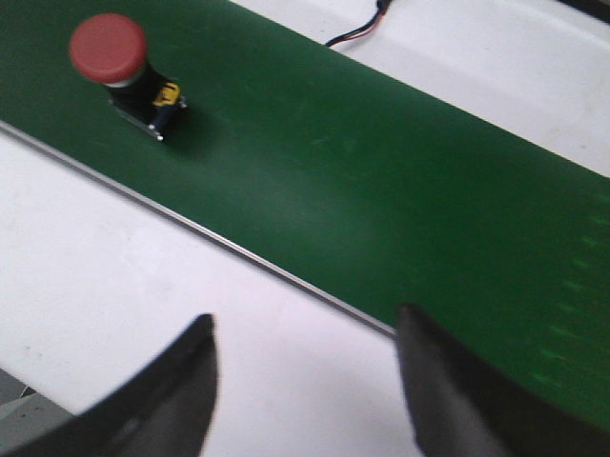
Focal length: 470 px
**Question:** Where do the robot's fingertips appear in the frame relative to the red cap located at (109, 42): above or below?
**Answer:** below

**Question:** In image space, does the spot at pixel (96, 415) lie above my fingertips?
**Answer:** no

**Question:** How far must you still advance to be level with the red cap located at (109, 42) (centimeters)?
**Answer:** ~15.4 centimeters

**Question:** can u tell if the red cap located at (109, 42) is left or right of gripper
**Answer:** left

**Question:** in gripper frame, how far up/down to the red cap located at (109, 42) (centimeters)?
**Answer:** up: 7.0 centimeters

